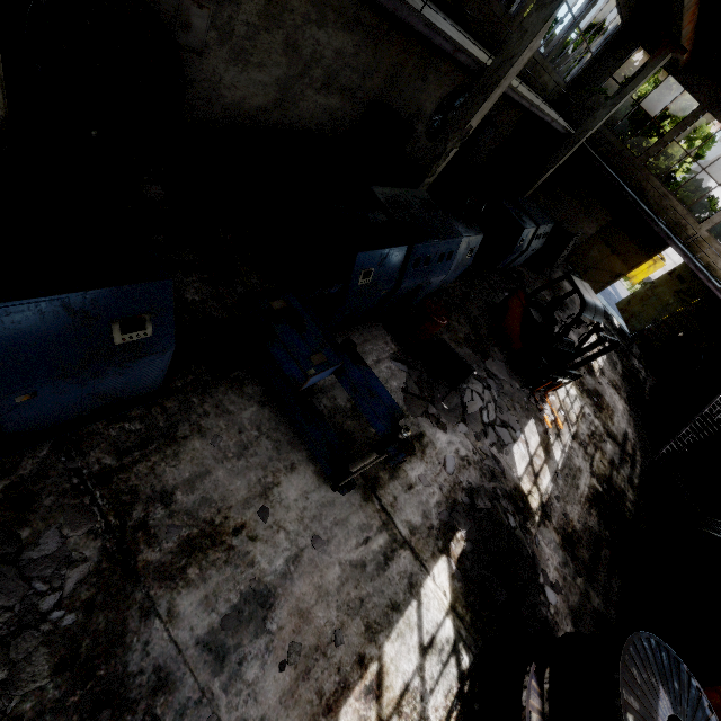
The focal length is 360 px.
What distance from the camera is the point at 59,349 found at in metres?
2.97

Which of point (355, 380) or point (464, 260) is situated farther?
point (464, 260)

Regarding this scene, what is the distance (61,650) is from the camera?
3006 mm

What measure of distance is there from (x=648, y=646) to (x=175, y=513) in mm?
5788

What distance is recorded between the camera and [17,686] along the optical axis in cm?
279

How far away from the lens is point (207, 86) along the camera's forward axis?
7.38 m

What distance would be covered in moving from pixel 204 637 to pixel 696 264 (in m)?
20.3

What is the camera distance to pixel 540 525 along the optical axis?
23.6 feet

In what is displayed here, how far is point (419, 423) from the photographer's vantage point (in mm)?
6820

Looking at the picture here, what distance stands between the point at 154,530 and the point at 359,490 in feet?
8.75

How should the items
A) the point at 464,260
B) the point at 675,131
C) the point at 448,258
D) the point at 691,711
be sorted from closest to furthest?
the point at 691,711 → the point at 448,258 → the point at 464,260 → the point at 675,131

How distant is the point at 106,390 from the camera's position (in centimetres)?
372

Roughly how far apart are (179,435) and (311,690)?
311 cm

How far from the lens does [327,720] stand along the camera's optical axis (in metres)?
3.73

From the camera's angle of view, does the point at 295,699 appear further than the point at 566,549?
No

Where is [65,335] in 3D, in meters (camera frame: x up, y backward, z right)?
(0.21, -2.95, -2.41)

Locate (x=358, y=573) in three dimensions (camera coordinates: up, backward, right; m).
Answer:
(-2.78, -4.70, -0.02)

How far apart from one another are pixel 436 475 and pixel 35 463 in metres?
5.42

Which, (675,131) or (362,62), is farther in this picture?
(675,131)

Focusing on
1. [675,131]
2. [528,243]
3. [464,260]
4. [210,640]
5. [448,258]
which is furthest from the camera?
[675,131]

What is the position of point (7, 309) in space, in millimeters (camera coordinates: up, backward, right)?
(365, -2564, -2512)

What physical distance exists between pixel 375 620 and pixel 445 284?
7.81 metres

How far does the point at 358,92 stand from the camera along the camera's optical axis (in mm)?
9898
